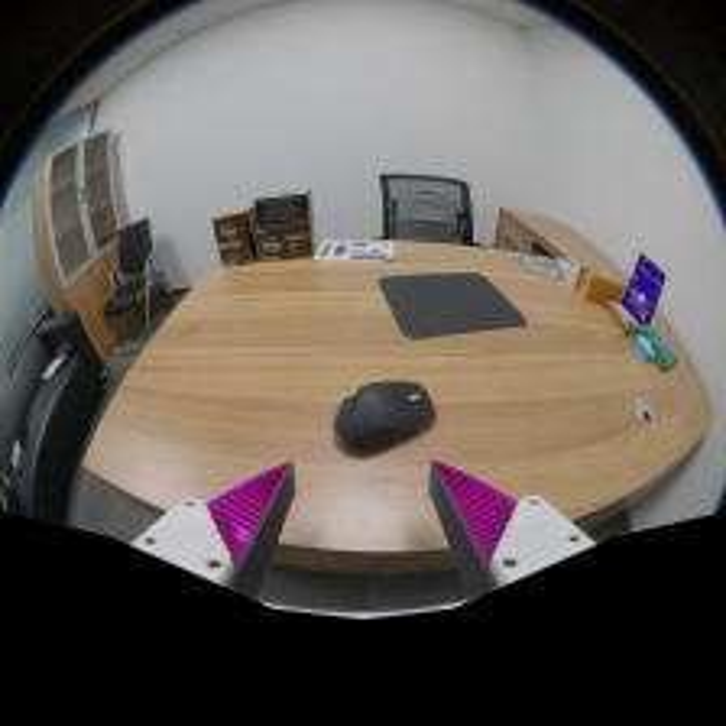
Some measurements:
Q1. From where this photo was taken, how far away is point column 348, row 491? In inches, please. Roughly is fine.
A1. Estimated at 10in.

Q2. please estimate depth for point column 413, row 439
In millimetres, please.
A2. Somewhere near 312mm.

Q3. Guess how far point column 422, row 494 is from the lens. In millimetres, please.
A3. Somewhere near 263mm.

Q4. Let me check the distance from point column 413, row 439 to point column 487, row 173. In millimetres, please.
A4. Approximately 1895mm.

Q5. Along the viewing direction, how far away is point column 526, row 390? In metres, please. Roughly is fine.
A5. Looks like 0.36m.

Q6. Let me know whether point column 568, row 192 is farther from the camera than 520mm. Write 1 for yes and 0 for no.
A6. 1

